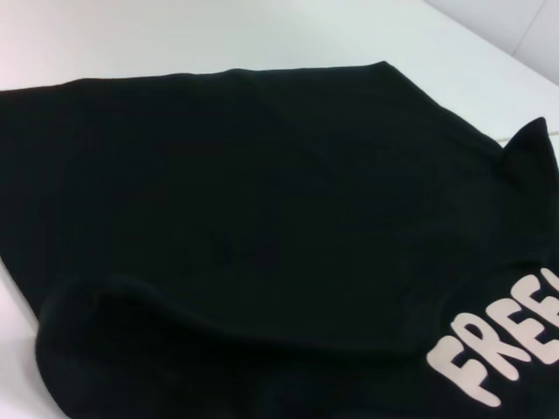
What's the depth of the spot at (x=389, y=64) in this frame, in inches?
Approx. 24.8 inches.
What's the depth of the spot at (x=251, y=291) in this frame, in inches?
Approx. 12.1 inches.
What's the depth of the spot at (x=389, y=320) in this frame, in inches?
Approx. 12.6 inches.
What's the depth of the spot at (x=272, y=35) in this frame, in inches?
Approx. 24.3 inches.
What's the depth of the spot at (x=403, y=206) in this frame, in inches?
Approx. 16.6 inches.
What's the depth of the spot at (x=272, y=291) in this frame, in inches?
Approx. 12.3 inches.
